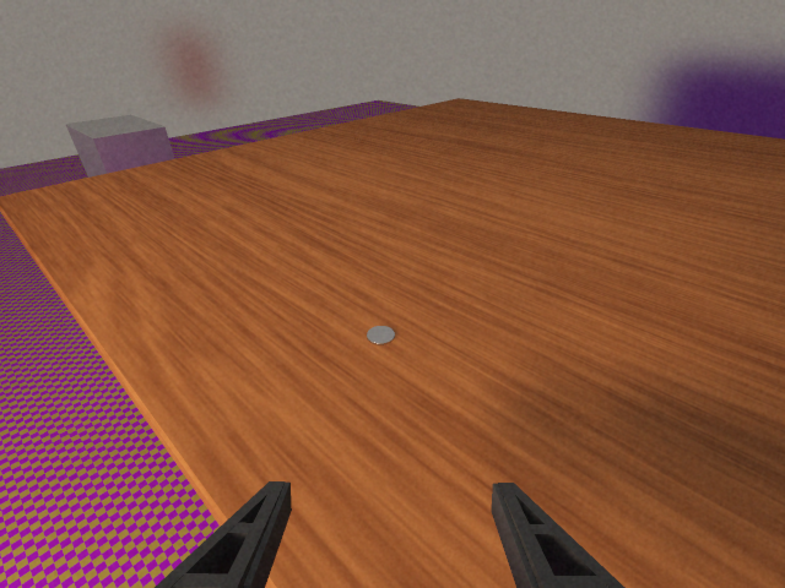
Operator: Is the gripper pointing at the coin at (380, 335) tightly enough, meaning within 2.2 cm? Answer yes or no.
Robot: Yes.
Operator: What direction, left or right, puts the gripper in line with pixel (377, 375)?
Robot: left
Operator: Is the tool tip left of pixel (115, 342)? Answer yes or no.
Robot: No.
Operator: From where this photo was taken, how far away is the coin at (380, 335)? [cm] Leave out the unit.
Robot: 31.0
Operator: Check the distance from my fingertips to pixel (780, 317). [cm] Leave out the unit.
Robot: 37.2
